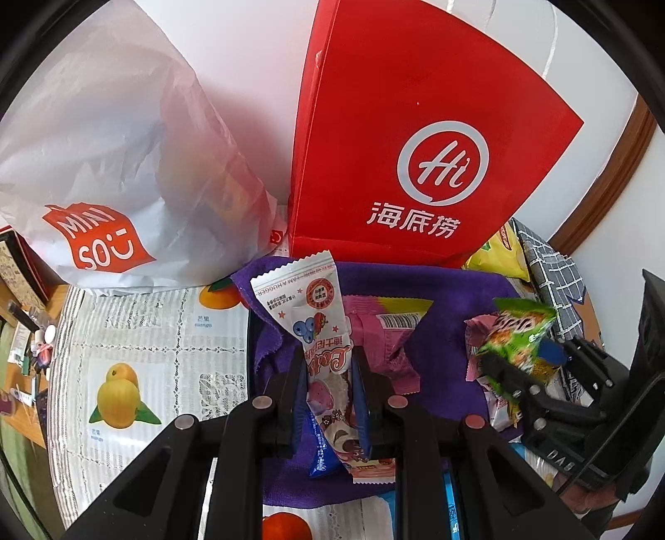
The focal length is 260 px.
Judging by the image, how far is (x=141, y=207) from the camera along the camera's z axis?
0.400 ft

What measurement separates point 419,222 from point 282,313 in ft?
0.580

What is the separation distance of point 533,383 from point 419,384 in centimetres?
11.1

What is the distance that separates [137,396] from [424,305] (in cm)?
26.5

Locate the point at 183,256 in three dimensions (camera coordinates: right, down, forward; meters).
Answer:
(-0.112, -0.025, 0.175)

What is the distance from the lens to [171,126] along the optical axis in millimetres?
102

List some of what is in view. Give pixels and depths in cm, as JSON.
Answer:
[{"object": "white strawberry wafer packet", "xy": [320, 332], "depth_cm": 10.8}]

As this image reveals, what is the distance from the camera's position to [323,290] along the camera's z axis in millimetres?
110

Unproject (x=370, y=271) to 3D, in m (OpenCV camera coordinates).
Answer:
(0.043, -0.018, 0.254)

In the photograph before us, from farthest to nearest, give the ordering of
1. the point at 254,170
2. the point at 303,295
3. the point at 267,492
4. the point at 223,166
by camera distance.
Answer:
1. the point at 254,170
2. the point at 223,166
3. the point at 267,492
4. the point at 303,295

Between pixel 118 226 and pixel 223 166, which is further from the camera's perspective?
pixel 223 166

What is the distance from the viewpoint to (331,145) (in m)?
0.156

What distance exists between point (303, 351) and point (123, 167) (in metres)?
0.135

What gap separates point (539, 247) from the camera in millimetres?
398

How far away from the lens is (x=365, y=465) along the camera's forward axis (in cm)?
10.5

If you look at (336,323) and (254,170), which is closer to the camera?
(336,323)

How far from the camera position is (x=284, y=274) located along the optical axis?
110 millimetres

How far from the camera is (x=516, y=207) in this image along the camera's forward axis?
20.4 centimetres
